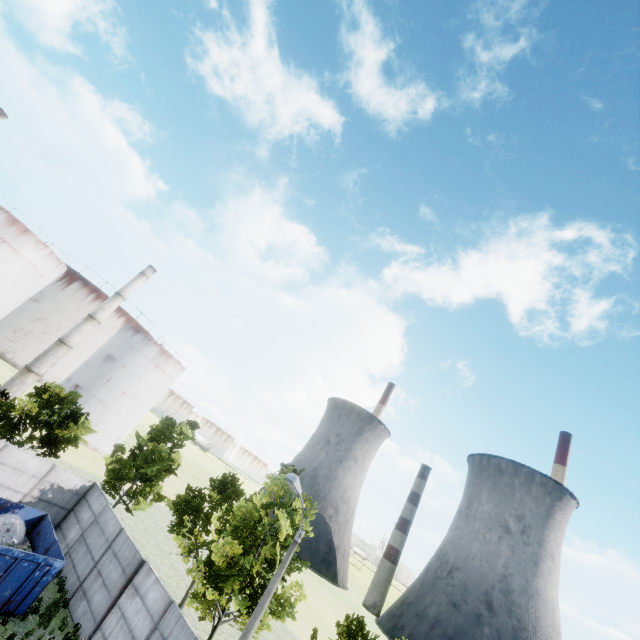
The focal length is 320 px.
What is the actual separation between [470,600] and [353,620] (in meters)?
69.2

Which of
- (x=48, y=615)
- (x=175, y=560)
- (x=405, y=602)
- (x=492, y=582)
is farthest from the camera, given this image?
(x=405, y=602)

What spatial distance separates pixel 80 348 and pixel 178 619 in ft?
261

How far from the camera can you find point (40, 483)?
19.2m

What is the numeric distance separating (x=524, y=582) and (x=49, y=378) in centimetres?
10813

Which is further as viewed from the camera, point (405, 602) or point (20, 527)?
point (405, 602)

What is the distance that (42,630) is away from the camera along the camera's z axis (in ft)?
45.4

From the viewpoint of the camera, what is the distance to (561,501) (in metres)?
72.0

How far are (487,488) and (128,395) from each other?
80106 millimetres

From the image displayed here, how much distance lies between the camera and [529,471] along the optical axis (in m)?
73.9

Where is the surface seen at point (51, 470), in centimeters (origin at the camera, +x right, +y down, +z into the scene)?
(-1637, 918, 1952)

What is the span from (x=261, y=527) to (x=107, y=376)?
43.0 metres

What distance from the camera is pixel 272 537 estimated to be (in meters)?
17.4

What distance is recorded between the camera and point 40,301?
7200cm

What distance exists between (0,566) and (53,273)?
4224 cm

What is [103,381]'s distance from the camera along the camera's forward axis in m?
48.6

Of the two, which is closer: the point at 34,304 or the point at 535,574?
the point at 535,574

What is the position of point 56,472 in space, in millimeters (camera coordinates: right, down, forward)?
(-16263, 9412, 19750)

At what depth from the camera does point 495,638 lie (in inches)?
2240

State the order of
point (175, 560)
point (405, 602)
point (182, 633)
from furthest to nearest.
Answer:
point (405, 602) > point (175, 560) > point (182, 633)

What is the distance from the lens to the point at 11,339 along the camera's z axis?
224 feet

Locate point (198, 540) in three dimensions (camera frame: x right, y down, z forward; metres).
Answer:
(-8.01, 14.55, 21.11)

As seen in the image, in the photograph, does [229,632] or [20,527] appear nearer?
[20,527]
